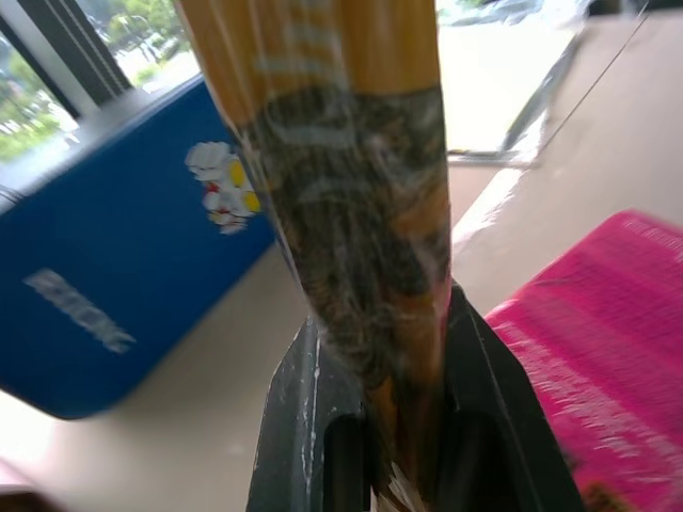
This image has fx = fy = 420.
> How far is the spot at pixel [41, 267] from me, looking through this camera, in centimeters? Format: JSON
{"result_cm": 23.0}
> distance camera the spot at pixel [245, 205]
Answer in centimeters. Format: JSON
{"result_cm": 32.4}
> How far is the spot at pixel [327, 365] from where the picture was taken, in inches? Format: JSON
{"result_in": 2.6}
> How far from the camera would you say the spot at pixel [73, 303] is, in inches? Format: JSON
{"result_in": 9.8}
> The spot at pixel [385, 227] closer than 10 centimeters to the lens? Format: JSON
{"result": true}
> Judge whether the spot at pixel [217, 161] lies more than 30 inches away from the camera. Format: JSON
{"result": false}
